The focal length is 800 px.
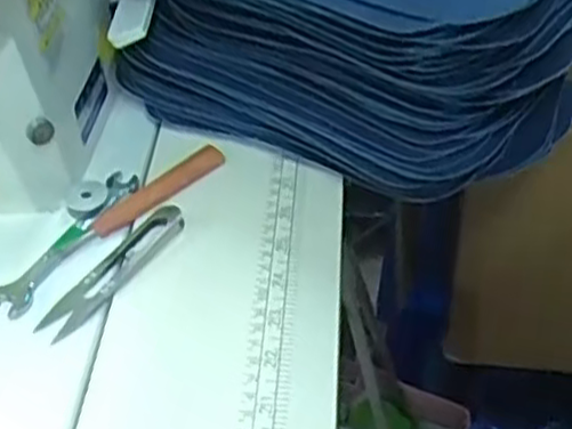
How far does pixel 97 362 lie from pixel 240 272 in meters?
0.092

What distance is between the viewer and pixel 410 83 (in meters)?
0.452

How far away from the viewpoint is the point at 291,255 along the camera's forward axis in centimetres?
45.5

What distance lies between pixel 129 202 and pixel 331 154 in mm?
128

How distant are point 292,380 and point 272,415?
0.023m

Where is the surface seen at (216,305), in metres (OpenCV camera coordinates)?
(-0.037, 0.049, 0.429)

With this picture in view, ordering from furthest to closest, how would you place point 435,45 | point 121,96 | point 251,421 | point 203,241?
point 121,96 > point 203,241 > point 435,45 > point 251,421

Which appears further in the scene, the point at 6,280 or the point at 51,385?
the point at 6,280

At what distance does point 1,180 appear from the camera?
1.539 ft

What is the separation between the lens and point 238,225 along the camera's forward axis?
47.4 cm

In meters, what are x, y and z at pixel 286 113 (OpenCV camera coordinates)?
(0.000, -0.063, 0.500)

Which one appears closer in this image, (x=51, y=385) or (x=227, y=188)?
(x=51, y=385)

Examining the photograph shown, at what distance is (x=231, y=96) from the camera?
525mm

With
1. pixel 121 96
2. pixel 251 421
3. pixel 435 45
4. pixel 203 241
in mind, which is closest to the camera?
pixel 251 421

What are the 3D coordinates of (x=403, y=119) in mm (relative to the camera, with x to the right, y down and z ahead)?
(69, -56, 467)

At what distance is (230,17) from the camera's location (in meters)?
0.524

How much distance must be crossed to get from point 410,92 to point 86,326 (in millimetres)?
221

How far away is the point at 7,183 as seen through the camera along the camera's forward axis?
0.471m

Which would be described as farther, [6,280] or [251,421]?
[6,280]

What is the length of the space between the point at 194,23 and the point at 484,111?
0.217m

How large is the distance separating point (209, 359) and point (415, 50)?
0.196m

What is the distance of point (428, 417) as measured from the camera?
0.803 metres

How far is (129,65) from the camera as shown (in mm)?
574
